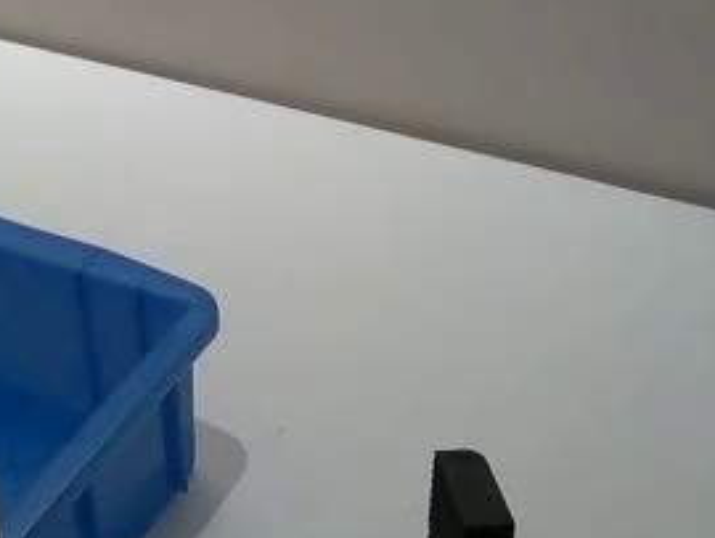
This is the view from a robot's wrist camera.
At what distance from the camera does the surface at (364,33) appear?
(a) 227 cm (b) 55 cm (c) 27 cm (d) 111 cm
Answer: (b) 55 cm
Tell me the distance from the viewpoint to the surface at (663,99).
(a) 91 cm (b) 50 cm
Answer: (b) 50 cm
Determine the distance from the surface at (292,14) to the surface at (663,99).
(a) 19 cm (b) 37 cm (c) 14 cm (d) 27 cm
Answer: (a) 19 cm
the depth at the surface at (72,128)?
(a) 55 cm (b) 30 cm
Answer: (a) 55 cm
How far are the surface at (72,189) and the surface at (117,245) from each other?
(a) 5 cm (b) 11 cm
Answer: (a) 5 cm
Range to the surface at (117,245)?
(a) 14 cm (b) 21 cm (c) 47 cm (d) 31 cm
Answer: (c) 47 cm
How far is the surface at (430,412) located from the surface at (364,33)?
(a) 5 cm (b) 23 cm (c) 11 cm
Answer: (b) 23 cm
